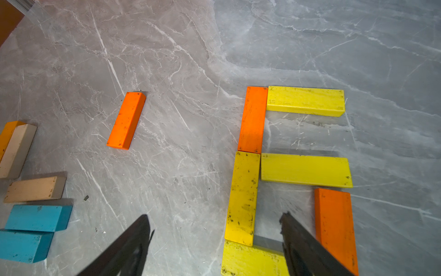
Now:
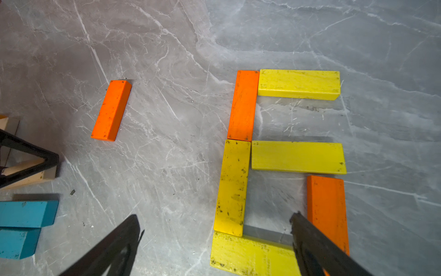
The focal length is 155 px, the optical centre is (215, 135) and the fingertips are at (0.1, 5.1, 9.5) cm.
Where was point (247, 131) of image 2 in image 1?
[256, 144]
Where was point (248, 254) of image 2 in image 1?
[258, 264]
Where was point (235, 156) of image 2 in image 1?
[245, 167]
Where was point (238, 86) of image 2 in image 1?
[248, 101]
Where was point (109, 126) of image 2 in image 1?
[124, 135]
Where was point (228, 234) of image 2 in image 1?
[239, 243]
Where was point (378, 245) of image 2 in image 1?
[385, 259]
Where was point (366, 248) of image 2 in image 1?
[374, 261]
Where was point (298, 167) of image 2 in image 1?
[306, 179]
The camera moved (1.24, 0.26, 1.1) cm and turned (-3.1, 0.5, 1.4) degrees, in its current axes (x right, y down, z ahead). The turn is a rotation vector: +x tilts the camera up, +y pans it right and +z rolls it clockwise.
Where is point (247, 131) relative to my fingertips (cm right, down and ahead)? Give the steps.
In image 1: (256, 144)
Lens distortion: small
Without the rotation = (256, 144) rotated by (3.1, -0.5, -1.4) degrees = (255, 135)
Parallax in x = 255 - 247 = 8 px, too small to triangulate
Depth by eye ~ 18.0 cm
Right of the camera = (x - centre x) * depth / focal length = (247 - 215) * 18.0 / 155 = 3.7 cm
Down from the camera = (y - centre y) * depth / focal length = (131 - 135) * 18.0 / 155 = -0.5 cm
Offset = (right, down, depth) - fingertips = (3.7, -0.5, 18.0) - (0.1, 5.1, 9.5) = (3.6, -5.6, 8.5) cm
Is that point where the fingertips would close? no
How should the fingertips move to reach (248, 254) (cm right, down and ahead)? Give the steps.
In image 1: (258, 264)
Lens distortion: small
Without the rotation = (258, 264) rotated by (3.1, -0.5, -1.4) degrees = (258, 249)
Parallax in x = 258 - 248 = 10 px
Pixels from centre = 258 - 215 = 43 px
Depth = (focal length * move right - pixels from centre * move ahead) / parallax = (155 * 1.24 - 43 * 1.1) / 10 = (192.2 - 47.3) / 10 = 144.9 / 10 = 14.5 cm
Right of the camera ~ 3.1 cm
Down from the camera ~ 10.5 cm
Offset = (right, down, depth) - fingertips = (3.1, 10.5, 14.5) - (0.1, 5.1, 9.5) = (3.0, 5.4, 5.0) cm
Is that point where the fingertips would close? no
